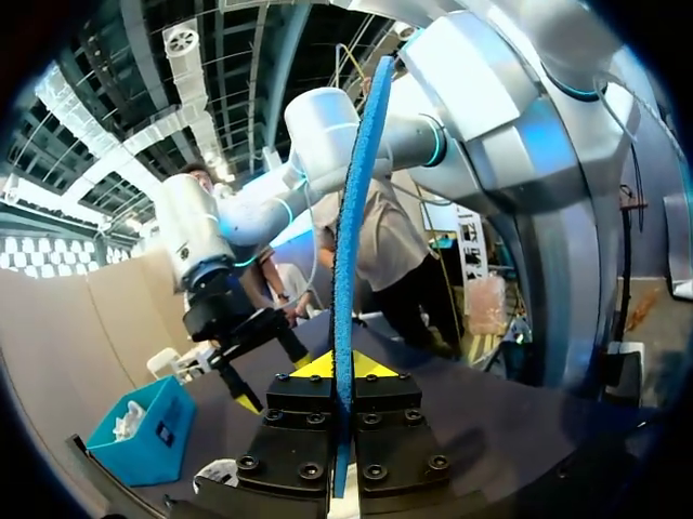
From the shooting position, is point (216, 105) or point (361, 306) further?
point (216, 105)

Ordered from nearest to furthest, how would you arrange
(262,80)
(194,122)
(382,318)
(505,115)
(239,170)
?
(505,115)
(382,318)
(194,122)
(262,80)
(239,170)

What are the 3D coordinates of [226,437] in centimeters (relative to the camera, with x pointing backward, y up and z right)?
(-36.7, -40.4, -27.5)

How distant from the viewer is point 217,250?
0.272 meters

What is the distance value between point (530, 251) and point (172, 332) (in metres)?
3.005

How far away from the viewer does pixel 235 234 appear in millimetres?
386

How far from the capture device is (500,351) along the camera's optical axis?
32.95 inches

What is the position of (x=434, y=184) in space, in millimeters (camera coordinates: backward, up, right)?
(-500, 194, 218)

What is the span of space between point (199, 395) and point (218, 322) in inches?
27.79

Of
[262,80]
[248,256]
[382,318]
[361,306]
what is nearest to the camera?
[248,256]

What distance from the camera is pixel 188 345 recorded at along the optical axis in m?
2.043

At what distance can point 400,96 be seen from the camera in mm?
431

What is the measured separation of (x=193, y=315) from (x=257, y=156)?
7147mm

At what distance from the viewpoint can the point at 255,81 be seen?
3481 mm

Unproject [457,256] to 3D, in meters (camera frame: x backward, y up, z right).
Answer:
(-2.133, 0.081, 1.147)

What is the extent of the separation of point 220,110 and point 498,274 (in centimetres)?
595.2

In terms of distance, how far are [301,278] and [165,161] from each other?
206.59 inches

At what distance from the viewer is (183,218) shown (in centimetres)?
26.2

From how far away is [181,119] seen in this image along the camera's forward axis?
286.5 centimetres

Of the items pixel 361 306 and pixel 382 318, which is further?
pixel 361 306

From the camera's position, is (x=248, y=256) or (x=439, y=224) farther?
(x=439, y=224)

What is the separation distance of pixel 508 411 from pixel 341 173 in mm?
436

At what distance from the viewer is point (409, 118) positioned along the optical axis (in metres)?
0.384
